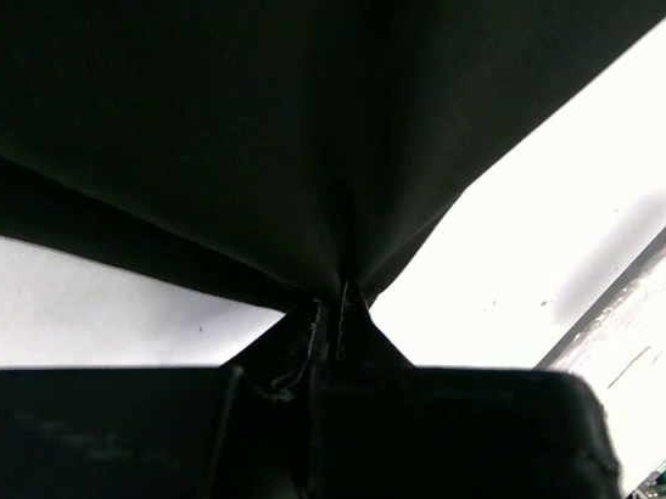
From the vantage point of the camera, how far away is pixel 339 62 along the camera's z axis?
120 millimetres

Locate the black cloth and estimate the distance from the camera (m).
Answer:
(270, 100), 0.117 m

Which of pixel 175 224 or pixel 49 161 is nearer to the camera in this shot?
pixel 49 161

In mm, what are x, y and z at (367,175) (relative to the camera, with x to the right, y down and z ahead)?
(10, -22, 140)

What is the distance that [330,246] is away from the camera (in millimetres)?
143

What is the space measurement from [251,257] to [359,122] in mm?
48

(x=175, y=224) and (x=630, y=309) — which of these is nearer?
(x=175, y=224)

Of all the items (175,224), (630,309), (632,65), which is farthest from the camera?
(630,309)

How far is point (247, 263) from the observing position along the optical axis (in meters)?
0.138

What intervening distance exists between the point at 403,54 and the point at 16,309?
0.381 ft

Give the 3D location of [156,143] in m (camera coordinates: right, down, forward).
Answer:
(-0.041, -0.025, 0.111)

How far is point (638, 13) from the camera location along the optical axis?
14.7 centimetres

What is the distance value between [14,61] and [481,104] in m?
0.116

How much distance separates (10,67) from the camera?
0.092 m

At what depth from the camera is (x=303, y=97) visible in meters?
0.121

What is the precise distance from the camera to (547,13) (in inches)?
5.22

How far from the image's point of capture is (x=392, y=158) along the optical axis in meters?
0.140

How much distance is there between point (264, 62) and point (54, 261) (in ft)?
0.225
